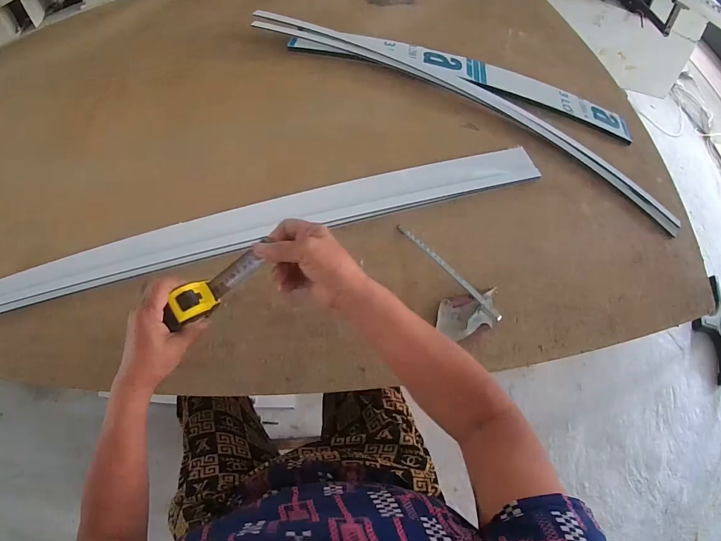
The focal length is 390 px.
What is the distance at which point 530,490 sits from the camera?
0.918 feet

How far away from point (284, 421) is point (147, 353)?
2.346 feet

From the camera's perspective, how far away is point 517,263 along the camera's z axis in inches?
22.96

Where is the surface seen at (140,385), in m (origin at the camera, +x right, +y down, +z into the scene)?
(-0.224, 0.124, 0.342)

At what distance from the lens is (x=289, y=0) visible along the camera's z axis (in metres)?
0.850

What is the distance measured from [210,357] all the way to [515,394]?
0.975 m

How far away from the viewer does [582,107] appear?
747mm

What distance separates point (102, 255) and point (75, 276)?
6.0 cm

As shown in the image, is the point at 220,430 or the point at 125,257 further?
the point at 220,430

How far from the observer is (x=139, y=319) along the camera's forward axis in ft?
1.158

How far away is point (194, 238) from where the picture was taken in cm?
45.9

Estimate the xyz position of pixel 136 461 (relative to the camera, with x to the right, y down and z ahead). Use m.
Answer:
(-0.221, 0.203, 0.316)

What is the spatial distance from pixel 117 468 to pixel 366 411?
0.342 m

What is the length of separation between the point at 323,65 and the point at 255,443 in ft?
2.340

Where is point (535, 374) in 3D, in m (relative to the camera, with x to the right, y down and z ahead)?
(0.590, 0.338, 1.155)

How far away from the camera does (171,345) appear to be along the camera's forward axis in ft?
1.227

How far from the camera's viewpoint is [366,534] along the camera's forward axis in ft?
0.678

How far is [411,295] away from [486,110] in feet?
1.422

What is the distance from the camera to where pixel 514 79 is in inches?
29.24
